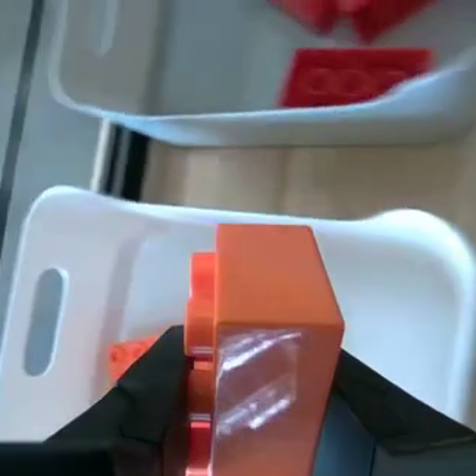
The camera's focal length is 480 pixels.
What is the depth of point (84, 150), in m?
1.535
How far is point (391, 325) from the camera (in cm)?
21.2
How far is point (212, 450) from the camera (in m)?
0.085
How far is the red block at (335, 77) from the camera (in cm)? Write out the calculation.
True size ≈ 5.5 cm
Edges: (288, 77), (413, 77)
Size in the image = 413 − 288 = 125 px
Distance from the camera = focal length × true size / size in the image = 480 × 5.5 / 125 = 21.1 cm
